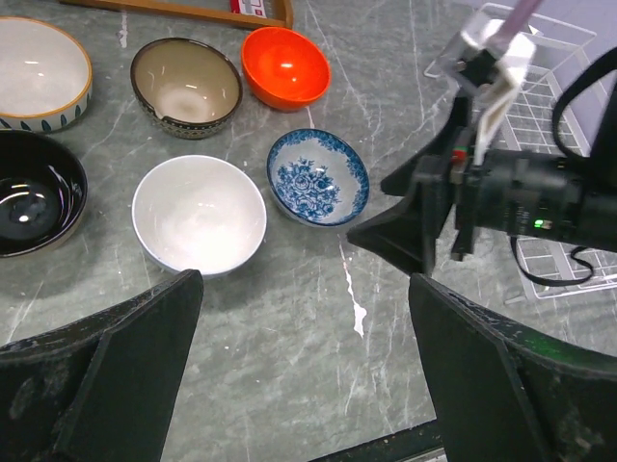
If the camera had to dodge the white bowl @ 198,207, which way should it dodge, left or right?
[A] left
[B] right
[B]
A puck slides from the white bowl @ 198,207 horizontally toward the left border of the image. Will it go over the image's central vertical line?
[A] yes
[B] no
[B]
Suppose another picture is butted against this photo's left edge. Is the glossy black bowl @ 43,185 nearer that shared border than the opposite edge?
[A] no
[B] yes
[B]
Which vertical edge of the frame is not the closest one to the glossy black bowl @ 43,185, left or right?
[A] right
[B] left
[A]
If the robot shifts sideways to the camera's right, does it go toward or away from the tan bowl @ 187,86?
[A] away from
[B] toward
[A]
